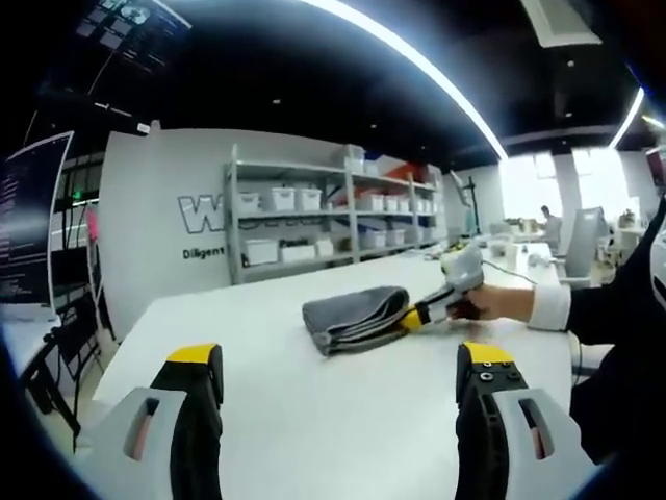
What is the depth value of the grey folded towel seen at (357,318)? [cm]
Estimated at 37.1 cm.
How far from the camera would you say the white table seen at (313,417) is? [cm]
Looks like 19.0 cm.
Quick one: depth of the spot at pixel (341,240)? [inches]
Roughly 138.6 in.
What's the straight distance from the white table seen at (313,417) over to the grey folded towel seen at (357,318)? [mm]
Best guess: 202 mm.
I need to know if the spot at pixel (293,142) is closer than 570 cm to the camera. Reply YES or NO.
YES
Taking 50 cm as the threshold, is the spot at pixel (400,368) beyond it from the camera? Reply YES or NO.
NO
